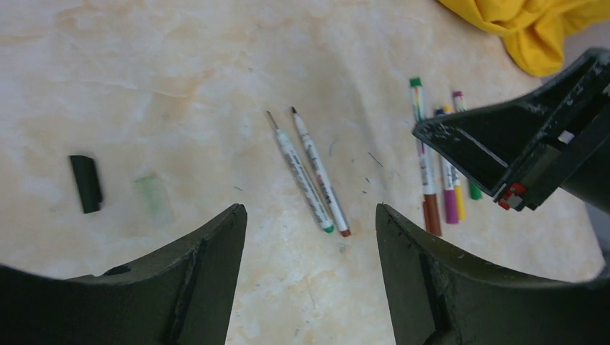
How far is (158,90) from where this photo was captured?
0.25m

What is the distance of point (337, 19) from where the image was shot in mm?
337

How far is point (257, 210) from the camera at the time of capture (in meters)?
0.28

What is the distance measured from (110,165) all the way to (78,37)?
100mm

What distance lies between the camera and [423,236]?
101 mm

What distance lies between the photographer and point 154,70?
251 mm

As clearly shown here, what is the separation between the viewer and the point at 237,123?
0.28 metres

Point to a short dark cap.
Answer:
(86, 183)

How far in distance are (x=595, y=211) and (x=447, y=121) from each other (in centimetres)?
52.5

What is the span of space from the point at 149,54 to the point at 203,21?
0.185 ft

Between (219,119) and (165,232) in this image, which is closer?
(165,232)

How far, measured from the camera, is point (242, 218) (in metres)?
0.14

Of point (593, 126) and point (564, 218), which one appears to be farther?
point (564, 218)

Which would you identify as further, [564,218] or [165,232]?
[564,218]

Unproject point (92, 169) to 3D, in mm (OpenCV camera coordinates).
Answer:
(-156, -2, 220)

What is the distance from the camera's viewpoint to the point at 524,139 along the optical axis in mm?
192

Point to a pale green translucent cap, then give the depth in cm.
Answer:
(152, 200), 24.0 cm

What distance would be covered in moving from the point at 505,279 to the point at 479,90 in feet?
1.43

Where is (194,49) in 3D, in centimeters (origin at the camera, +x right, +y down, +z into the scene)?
(-10.0, -10.7, 26.7)
